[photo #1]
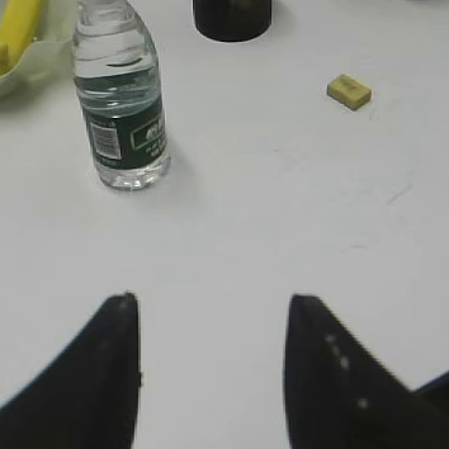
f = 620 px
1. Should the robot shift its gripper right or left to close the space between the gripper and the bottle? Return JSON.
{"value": "left"}
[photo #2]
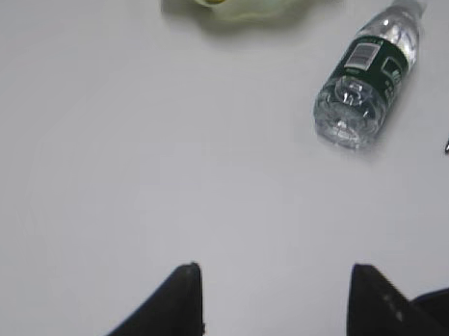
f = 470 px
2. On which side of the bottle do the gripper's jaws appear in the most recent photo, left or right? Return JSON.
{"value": "left"}
